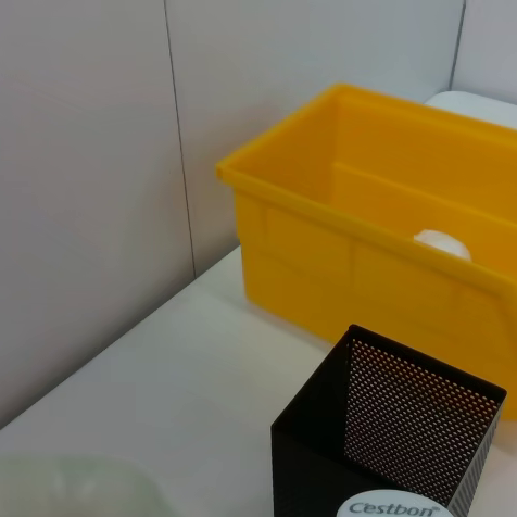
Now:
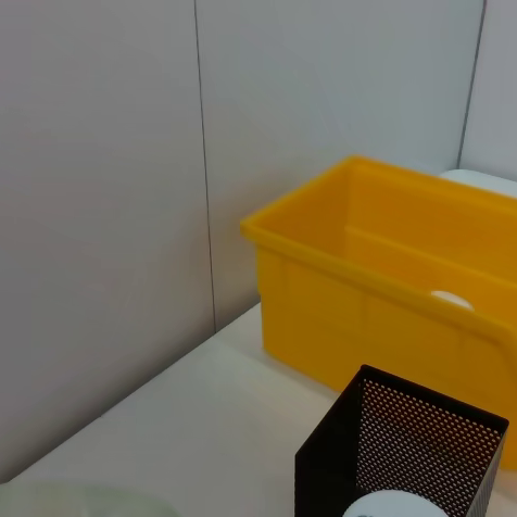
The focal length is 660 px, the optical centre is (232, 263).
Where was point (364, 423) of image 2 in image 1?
[353, 383]
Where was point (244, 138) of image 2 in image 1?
[219, 67]
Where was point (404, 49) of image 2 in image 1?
out of view
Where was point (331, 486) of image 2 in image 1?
[316, 465]
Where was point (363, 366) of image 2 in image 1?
[351, 326]
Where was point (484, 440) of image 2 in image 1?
[480, 409]
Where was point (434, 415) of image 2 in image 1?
[427, 380]
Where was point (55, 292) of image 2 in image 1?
[15, 248]
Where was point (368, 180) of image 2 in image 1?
[356, 111]
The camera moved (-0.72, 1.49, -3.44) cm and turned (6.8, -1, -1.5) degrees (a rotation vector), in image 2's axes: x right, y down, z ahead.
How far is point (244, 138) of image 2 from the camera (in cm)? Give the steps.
Same point in image 1: (219, 67)
Lens distortion: small
With the camera's turn undone = (219, 67) rotated by (-6.8, 1, 1.5) degrees = (235, 150)
Disparity in y = 150 - 138 = 12 px
Pixels from centre = 150 - 263 = -113 px
Depth = (focal length * move down - pixels from centre * move ahead) / disparity = (660 * 1.49 - (-113) * (-3.44)) / 12 = (983.4 - 388.72) / 12 = 594.68 / 12 = 49.6 cm
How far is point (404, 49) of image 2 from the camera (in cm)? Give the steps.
Same point in image 1: out of view, so can't triangulate
Estimated depth ~ 59.6 cm
